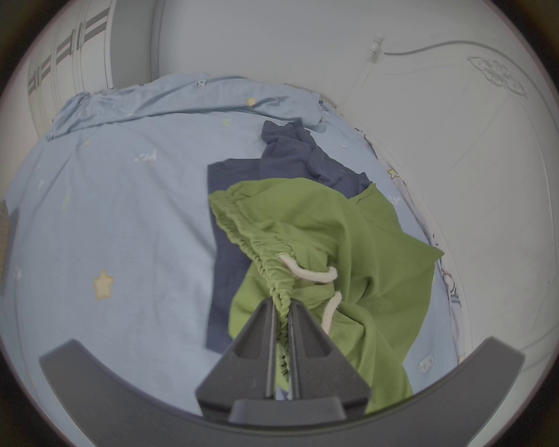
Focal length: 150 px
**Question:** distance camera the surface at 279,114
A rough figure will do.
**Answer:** Approximately 42 cm

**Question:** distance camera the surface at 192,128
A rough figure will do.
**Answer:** Approximately 30 cm

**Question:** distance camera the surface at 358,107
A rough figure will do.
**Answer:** Approximately 62 cm

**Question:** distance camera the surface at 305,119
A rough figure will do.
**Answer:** Approximately 43 cm

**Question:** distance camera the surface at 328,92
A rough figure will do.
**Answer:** Approximately 104 cm

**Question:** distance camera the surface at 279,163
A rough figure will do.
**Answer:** Approximately 27 cm

